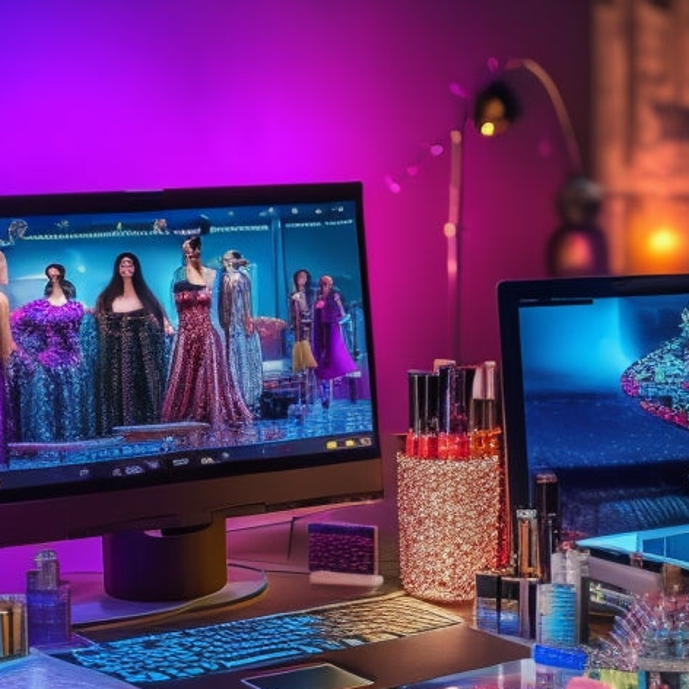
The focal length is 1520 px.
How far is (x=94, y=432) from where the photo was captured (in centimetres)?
166

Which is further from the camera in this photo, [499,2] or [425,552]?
[499,2]

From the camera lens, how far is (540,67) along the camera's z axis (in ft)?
7.81

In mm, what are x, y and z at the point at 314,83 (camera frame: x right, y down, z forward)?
(-42, -364, 2157)

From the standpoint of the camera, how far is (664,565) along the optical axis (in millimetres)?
1519

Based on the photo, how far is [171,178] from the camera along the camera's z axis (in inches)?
79.5

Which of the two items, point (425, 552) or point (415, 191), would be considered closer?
point (425, 552)

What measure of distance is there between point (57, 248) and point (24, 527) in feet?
0.99

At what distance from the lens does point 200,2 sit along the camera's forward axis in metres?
2.04

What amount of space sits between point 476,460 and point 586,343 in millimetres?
182

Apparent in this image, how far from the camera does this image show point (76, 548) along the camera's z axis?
6.51ft

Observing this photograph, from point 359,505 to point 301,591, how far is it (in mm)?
478

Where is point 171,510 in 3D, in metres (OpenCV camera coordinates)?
(-0.19, 0.19, 1.70)

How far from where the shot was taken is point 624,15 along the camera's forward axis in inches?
97.8

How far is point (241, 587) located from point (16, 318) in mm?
423

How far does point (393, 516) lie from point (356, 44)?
2.26 feet

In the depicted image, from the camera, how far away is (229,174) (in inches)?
81.5

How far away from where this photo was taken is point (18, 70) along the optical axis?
1894 millimetres

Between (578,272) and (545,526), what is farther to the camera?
(578,272)

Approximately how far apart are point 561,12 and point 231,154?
64 centimetres

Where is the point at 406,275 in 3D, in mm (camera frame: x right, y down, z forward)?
(91, -102, 2268)
